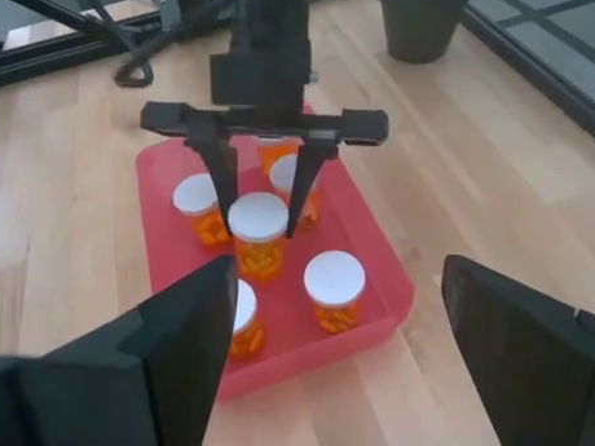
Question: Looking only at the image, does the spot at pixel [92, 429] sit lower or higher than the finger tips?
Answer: lower

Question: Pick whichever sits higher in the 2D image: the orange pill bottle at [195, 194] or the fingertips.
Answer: the orange pill bottle at [195, 194]

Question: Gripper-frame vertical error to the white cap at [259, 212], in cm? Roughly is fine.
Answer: 6 down

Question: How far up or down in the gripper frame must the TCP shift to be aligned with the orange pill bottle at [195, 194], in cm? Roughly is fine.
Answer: 6 down

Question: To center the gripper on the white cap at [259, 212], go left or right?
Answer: left

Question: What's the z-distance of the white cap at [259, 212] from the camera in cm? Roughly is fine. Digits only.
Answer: 32

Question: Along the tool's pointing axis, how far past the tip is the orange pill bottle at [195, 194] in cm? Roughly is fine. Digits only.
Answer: 26

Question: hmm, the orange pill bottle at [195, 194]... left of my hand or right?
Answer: left

